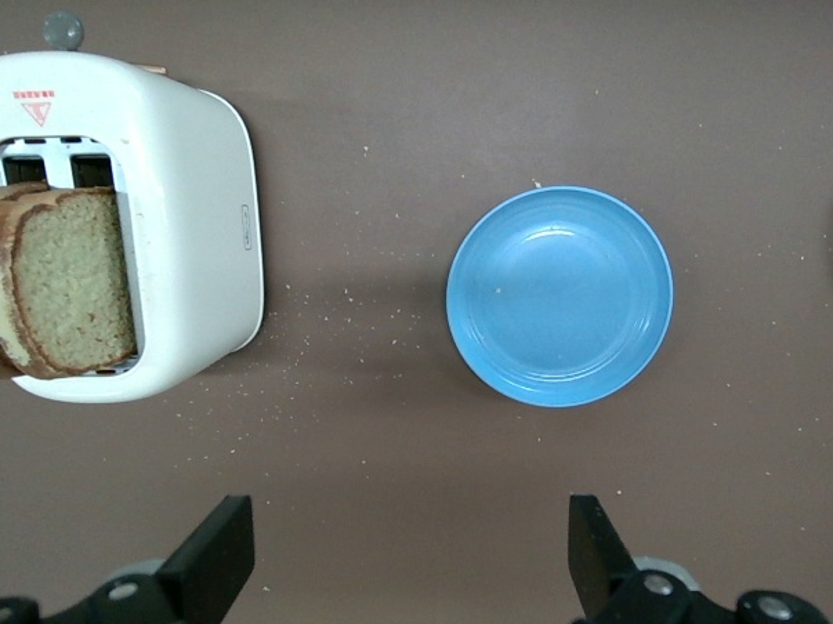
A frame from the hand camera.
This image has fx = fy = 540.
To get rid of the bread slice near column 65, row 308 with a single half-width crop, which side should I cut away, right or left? Left
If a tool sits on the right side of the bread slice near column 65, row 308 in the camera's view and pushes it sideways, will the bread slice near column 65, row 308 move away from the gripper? Yes
